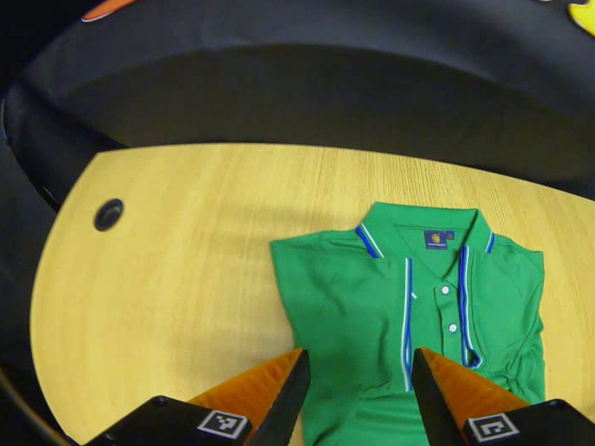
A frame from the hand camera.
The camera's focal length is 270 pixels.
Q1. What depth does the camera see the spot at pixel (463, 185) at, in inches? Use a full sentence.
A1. From the viewpoint of this photo, the spot at pixel (463, 185) is 13.2 in away.

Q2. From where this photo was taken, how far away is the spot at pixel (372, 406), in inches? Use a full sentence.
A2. From the lens, the spot at pixel (372, 406) is about 6.9 in away.

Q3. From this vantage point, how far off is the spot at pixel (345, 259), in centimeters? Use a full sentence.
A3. Measured from the camera, the spot at pixel (345, 259) is 26.7 cm away.

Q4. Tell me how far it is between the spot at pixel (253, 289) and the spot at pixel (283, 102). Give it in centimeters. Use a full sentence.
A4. The direct distance between the spot at pixel (253, 289) and the spot at pixel (283, 102) works out to 25.2 cm.

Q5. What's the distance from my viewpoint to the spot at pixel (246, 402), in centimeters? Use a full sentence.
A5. The spot at pixel (246, 402) has a depth from the camera of 8.6 cm.

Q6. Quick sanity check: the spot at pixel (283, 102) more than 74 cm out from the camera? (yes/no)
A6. No

